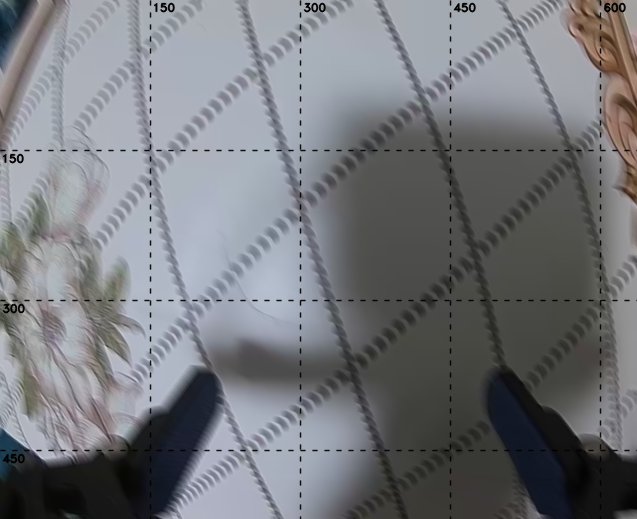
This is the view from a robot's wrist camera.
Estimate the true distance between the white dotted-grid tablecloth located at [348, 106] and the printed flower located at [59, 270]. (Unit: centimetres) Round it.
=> Around 20 cm, point to point.
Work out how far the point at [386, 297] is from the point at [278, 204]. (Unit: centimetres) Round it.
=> I'd say 7 cm.
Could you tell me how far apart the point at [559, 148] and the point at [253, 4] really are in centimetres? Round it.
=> It comes to 19 cm.
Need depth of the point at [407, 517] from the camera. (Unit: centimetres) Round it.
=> About 17 cm.
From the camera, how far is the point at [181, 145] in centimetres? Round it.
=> The camera is 17 cm from the point at [181, 145].
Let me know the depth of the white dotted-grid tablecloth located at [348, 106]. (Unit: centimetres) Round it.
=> 16 cm or so.
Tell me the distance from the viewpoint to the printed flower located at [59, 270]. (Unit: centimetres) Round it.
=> About 19 cm.
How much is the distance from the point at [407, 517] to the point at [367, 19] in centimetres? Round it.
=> That's roughly 28 cm.
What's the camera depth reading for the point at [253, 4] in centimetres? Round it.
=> Roughly 17 cm.
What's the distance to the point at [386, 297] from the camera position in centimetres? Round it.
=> Close to 16 cm.
